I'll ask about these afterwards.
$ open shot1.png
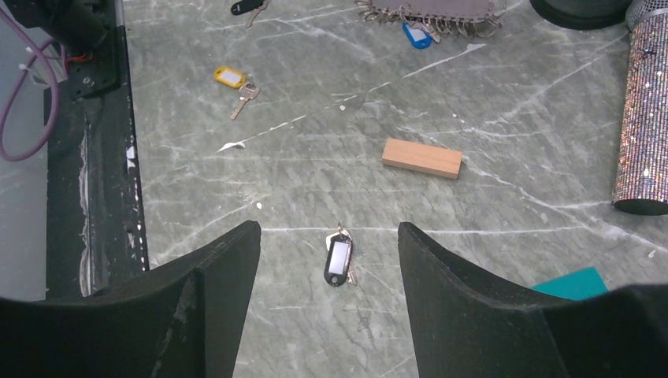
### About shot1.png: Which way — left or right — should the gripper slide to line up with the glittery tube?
right

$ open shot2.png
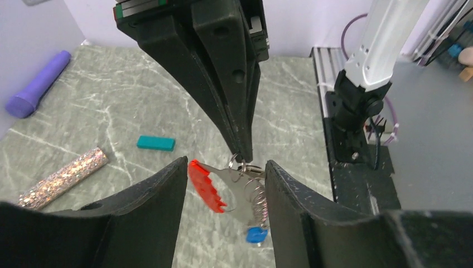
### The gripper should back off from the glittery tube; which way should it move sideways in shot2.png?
right

